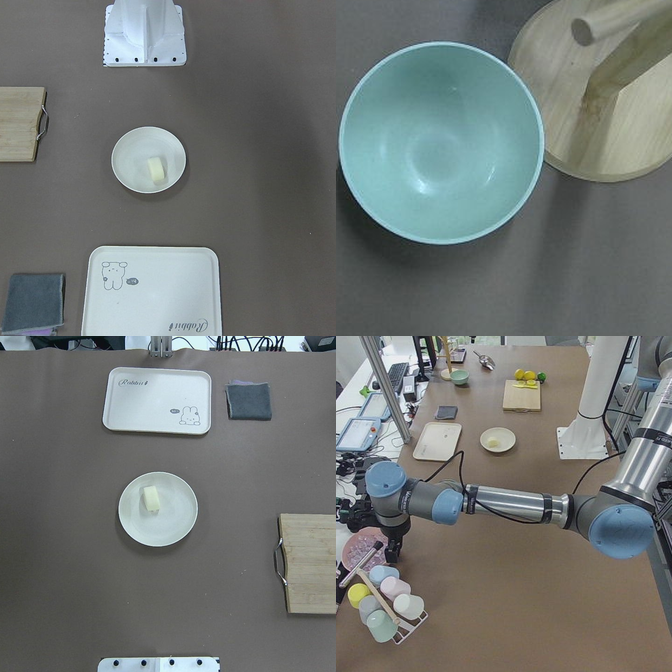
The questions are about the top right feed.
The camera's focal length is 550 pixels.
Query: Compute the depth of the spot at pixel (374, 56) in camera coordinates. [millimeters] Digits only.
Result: 415
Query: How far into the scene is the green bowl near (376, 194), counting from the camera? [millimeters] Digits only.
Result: 367
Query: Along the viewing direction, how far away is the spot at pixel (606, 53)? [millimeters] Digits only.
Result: 426
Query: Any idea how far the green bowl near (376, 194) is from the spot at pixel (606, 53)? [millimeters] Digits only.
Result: 205
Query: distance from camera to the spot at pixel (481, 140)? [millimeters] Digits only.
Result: 404
